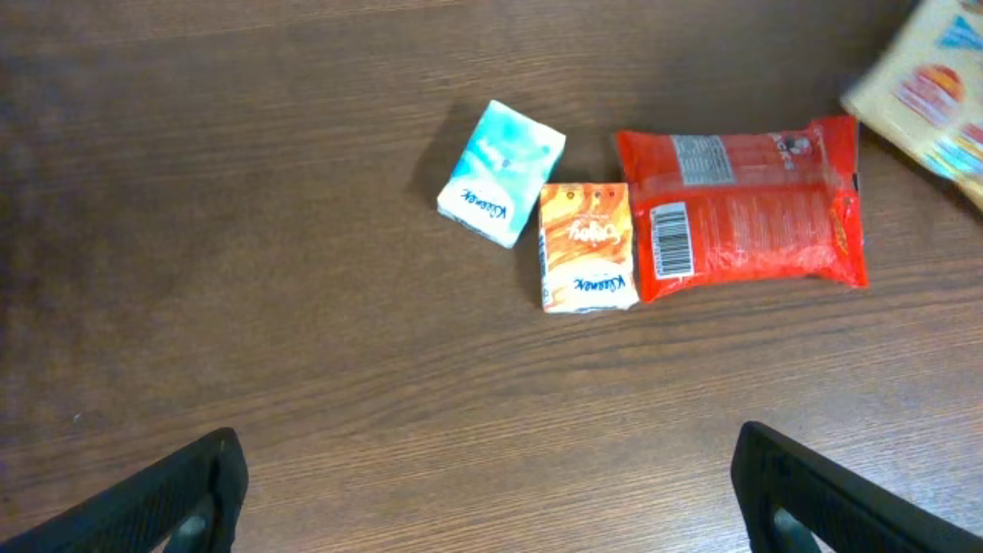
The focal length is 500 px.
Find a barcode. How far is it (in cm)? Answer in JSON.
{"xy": [673, 243], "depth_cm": 29.1}
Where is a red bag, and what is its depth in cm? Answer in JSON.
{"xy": [742, 208], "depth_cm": 29.4}
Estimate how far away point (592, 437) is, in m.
0.295
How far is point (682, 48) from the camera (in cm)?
36.1
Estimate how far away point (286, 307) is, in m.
0.298
